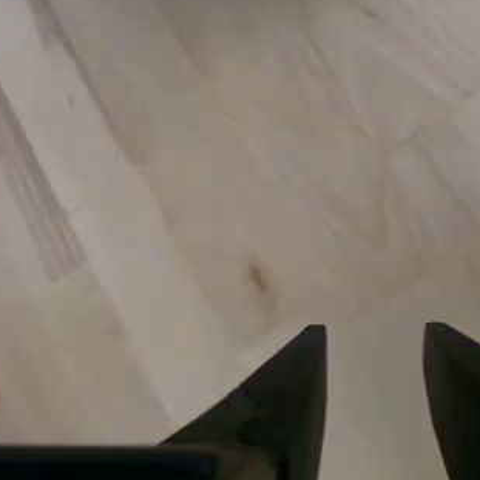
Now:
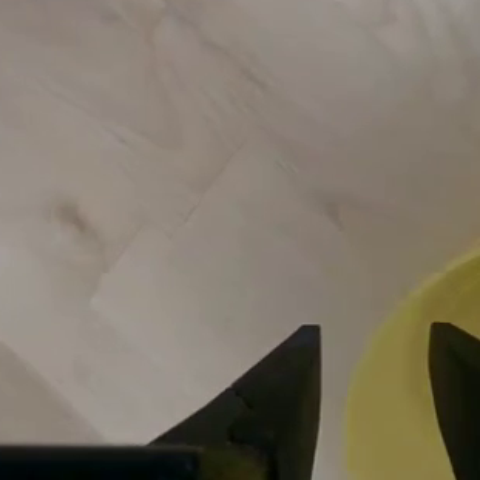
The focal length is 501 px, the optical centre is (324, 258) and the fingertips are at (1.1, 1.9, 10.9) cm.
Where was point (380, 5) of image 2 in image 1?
out of view
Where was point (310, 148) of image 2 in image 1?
out of view
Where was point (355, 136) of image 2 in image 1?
out of view
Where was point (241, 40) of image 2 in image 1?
[469, 183]
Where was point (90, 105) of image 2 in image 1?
[313, 193]
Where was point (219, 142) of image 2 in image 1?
[419, 257]
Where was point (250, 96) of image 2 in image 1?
[461, 228]
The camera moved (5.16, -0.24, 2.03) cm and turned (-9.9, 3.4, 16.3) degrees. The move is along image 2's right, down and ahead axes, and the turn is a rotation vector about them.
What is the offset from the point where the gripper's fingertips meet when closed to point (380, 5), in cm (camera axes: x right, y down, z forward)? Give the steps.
In image 1: out of view, so can't triangulate
Depth by eye ~ 13.7 cm
Right of the camera = (x - centre x) * depth / focal length = (380 - 324) * 13.7 / 501 = 1.5 cm
Down from the camera = (y - centre y) * depth / focal length = (5 - 258) * 13.7 / 501 = -6.9 cm
From the fingertips = (right, down, depth) - fingertips = (1.5, -6.9, 13.7) - (1.1, 1.9, 10.9) = (0.4, -8.8, 2.8) cm
Is that point where the fingertips would close? no
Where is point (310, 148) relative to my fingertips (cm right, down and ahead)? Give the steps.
In image 1: out of view, so can't triangulate
Depth by eye ~ 15.3 cm
Right of the camera = (x - centre x) * depth / focal length = (310 - 324) * 15.3 / 501 = -0.4 cm
Down from the camera = (y - centre y) * depth / focal length = (148 - 258) * 15.3 / 501 = -3.4 cm
From the fingertips = (right, down, depth) - fingertips = (-0.4, -3.4, 15.3) - (1.1, 1.9, 10.9) = (-1.5, -5.3, 4.4) cm
Is that point where the fingertips would close? no
